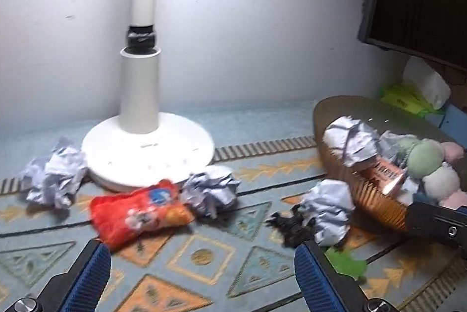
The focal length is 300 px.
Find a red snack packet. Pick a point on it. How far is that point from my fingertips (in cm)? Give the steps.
Where the fingertips would meet: pixel (198, 243), depth ≈ 13.1 cm
Red snack packet: pixel (154, 208), depth ≈ 25.8 cm
Forward = object depth − fingertip depth = 25.8 − 13.1 = 12.7 cm
Right of the fingertips ≈ -3.8 cm
Down from the fingertips ≈ 0.3 cm
Total distance = √(forward² + right² + down²) = √(12.7² + (-3.8)² + 0.3²) = 13.3 cm
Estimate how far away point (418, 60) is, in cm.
49.2
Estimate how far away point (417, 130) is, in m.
0.387
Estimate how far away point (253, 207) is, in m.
0.306
